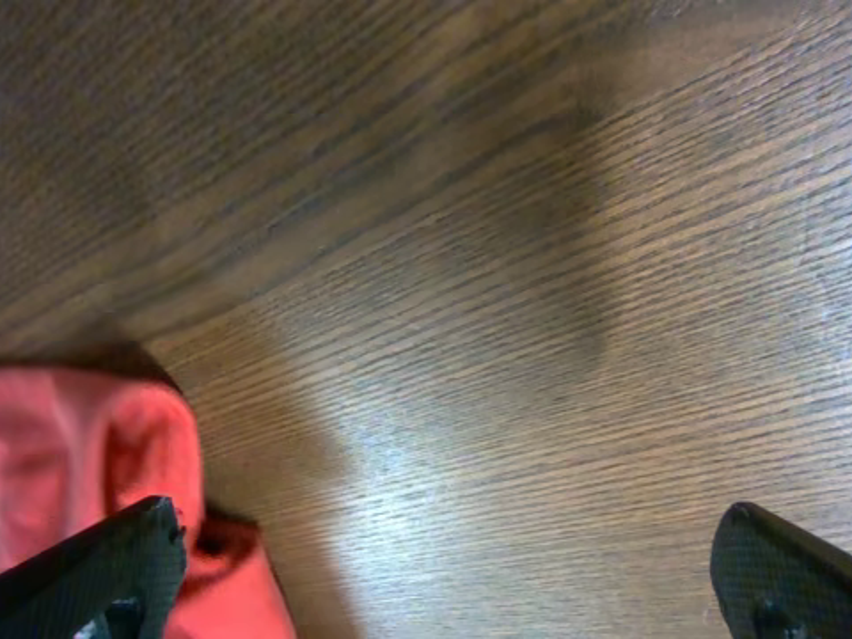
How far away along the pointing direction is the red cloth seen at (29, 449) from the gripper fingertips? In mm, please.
88 millimeters.
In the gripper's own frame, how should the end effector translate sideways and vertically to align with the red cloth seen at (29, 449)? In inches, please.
5.7 inches to the left / 2.1 inches down.
